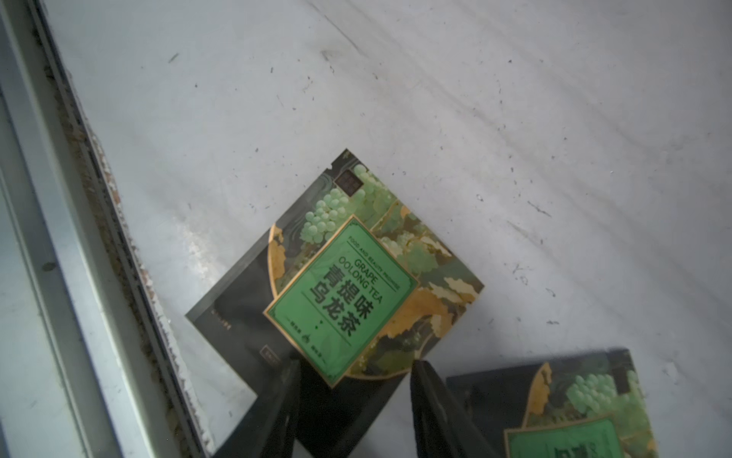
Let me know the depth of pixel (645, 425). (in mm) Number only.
107
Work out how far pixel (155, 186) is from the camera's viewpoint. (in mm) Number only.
104
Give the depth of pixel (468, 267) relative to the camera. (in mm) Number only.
114
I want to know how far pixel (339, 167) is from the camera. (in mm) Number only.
115
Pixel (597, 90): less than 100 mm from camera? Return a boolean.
false
